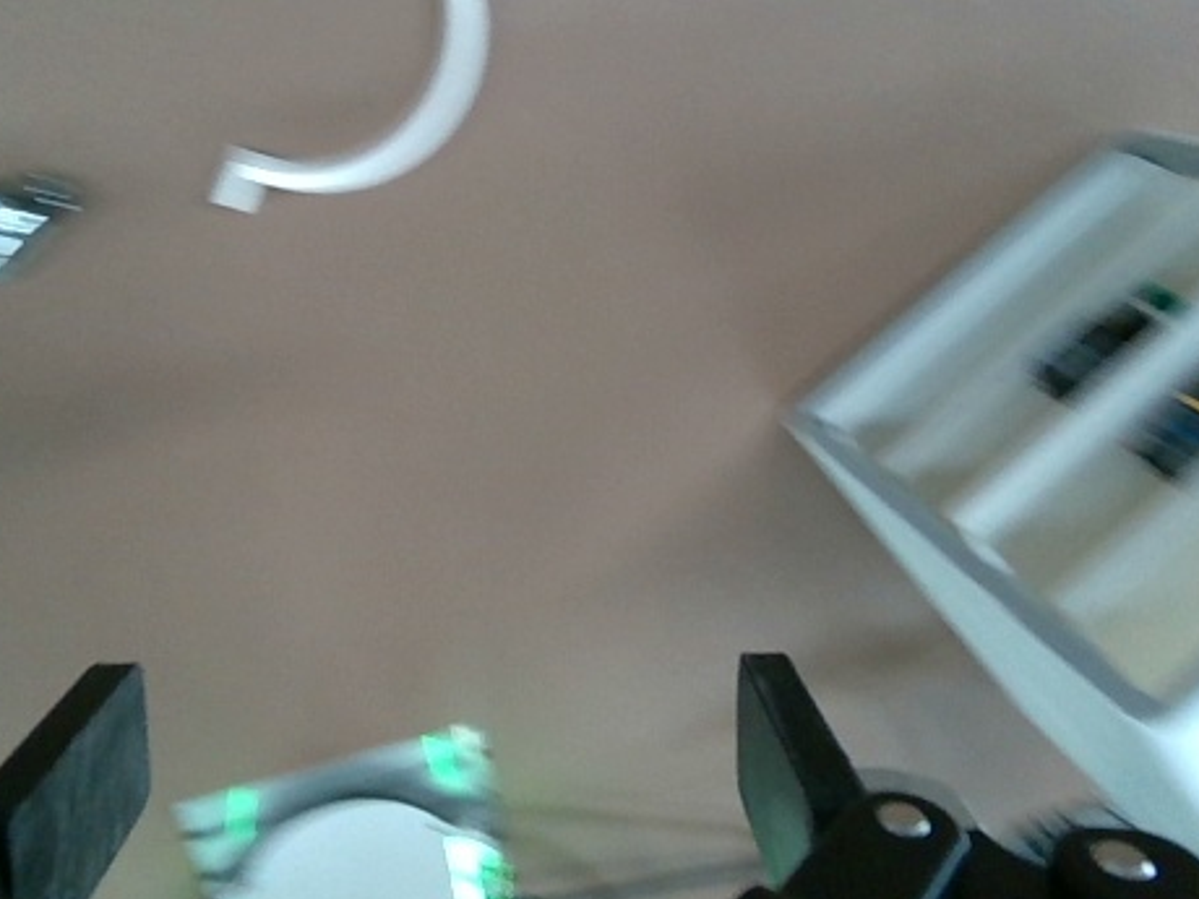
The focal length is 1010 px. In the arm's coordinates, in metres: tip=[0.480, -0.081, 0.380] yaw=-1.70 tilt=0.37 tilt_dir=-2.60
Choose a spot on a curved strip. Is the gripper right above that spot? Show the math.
Curved strip: at (251, 173)
Going straight down, the gripper lands at: (313, 156)
Error right in the picture ≈ -0.031 m
Error up in the picture ≈ -0.003 m
Picture right, in the arm's axes = (cos(yaw), sin(yaw)) = (cos(-1.70), sin(-1.70)) = (-0.129, -0.992)
Picture up, in the arm's axes = (-sin(yaw), cos(yaw)) = (0.992, -0.129)
Move = error right × picture right + error up × picture up = -0.031 × (-0.129, -0.992) + (-0.003) × (0.992, -0.129) = (0.001, 0.031) m
Goal = tip + move = (0.480, -0.081) + (0.001, 0.031) = (0.481, -0.050) m
Length of the move = √(0.001² + 0.031²) = 0.031 m
Lined up (within 0.02 m)? 0.031 ≥ 0.02, so no
